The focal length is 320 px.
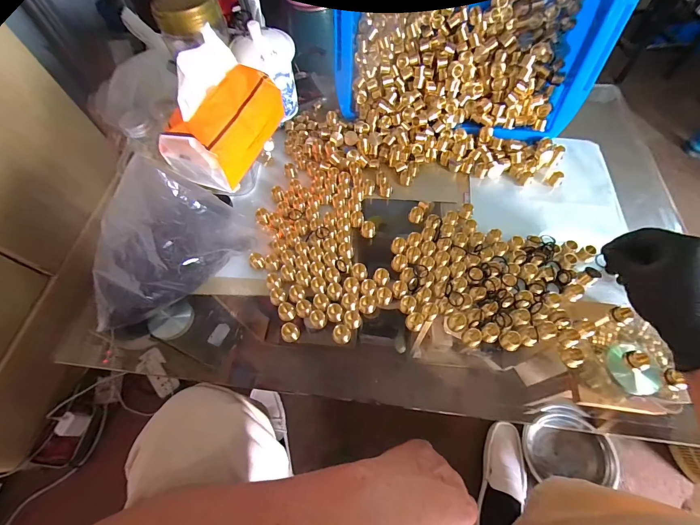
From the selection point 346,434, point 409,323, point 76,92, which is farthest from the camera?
point 76,92

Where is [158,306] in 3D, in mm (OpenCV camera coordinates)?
(-225, 52, 370)

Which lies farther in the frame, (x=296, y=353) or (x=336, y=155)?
(x=296, y=353)

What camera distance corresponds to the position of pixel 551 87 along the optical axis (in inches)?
18.68

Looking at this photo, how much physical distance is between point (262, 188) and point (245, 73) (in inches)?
6.34

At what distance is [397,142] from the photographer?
19.27 inches

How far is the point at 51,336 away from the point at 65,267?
171mm

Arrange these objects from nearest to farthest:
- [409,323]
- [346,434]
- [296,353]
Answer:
[409,323], [346,434], [296,353]

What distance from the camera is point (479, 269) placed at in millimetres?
393

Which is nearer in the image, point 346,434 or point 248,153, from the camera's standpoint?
point 248,153

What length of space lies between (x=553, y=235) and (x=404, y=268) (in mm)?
218

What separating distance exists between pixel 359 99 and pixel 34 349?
0.883 meters

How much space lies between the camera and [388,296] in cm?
38.9

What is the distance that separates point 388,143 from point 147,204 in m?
0.347

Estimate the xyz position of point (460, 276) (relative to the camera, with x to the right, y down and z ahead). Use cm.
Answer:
(14.1, 1.7, 40.0)

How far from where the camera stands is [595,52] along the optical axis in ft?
1.330

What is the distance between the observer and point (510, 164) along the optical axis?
478 mm

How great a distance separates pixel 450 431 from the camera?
776mm

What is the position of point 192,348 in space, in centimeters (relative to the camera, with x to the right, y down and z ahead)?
(-43.7, 23.9, 87.8)

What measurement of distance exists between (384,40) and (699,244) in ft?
1.526

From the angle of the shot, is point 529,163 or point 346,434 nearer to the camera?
point 529,163

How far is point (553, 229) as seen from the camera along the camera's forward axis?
1.443ft

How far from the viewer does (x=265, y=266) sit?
1.397 feet
